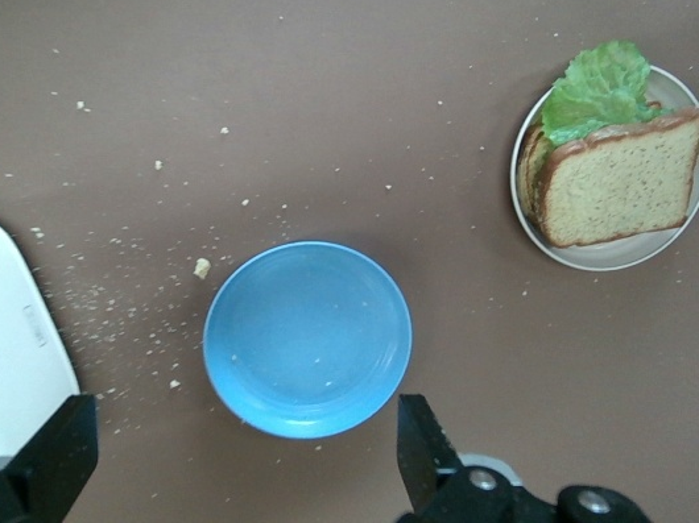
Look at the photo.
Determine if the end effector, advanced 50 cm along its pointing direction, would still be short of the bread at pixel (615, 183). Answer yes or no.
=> No.
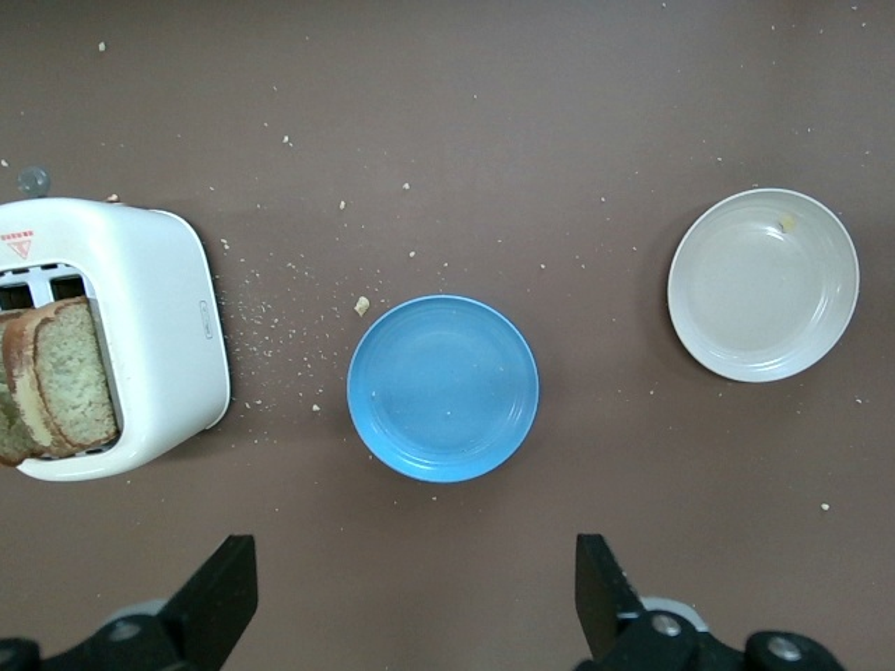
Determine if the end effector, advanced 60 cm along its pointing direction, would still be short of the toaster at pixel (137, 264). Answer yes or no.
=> No.
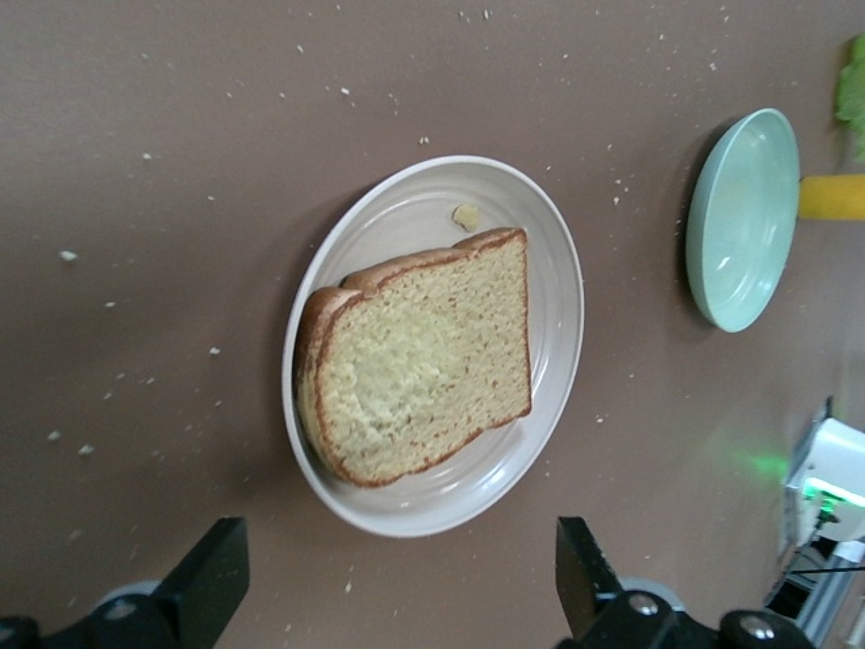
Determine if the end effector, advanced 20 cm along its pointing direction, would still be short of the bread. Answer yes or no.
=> No.
